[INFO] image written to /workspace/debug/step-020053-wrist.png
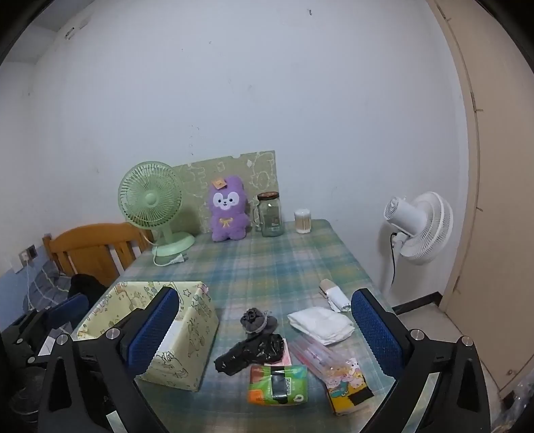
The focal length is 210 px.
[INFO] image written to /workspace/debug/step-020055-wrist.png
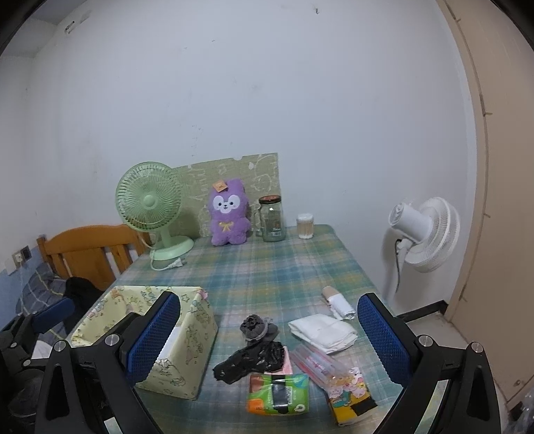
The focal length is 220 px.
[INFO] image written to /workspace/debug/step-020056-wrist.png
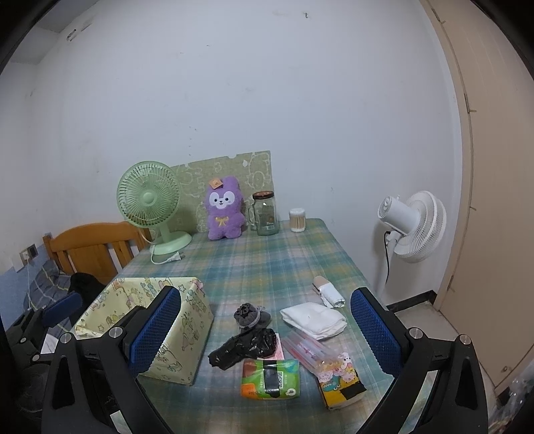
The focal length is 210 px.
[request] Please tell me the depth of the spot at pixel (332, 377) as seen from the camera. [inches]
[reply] Depth: 7.6 inches.
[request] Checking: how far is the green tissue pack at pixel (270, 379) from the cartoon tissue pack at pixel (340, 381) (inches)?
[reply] It's about 3.4 inches.
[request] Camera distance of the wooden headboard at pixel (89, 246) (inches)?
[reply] Approximately 30.9 inches.
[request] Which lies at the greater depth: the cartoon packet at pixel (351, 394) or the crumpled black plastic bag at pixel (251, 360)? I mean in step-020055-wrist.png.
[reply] The crumpled black plastic bag is deeper.
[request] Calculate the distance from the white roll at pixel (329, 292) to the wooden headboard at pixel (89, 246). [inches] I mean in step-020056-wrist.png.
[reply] ~44.2 inches
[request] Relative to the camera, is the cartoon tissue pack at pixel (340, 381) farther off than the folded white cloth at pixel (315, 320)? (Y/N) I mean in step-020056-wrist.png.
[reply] N
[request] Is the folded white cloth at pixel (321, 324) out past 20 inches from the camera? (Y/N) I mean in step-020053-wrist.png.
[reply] N
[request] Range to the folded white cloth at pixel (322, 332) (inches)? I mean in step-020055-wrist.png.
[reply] Estimated at 10.4 inches.
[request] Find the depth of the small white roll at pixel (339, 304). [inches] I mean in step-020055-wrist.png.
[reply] 13.6 inches or so.
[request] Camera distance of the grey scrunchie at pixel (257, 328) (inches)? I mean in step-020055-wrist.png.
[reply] It's about 11.0 inches away.
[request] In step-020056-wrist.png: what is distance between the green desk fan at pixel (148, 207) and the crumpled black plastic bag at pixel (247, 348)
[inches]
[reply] Roughly 19.8 inches in a straight line.
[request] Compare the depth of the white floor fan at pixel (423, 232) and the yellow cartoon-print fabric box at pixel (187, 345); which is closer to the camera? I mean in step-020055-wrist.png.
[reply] The yellow cartoon-print fabric box is closer to the camera.
